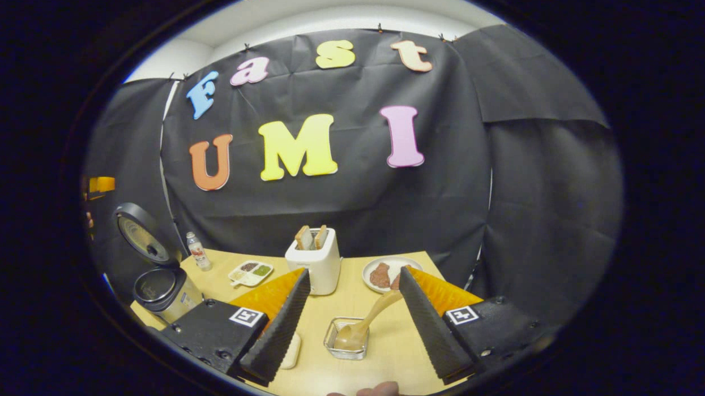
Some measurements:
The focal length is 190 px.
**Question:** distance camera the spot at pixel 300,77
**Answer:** 66.7 centimetres.

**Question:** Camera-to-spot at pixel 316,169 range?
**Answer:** 74.8 centimetres.

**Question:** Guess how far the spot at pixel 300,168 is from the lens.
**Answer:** 74.9 centimetres.

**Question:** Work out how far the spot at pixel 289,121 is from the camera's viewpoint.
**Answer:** 71.9 centimetres.

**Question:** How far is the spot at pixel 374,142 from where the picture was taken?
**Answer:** 72.4 centimetres.

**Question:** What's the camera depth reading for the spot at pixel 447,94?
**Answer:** 67.7 centimetres.

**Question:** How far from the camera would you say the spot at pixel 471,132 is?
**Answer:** 69.6 centimetres.

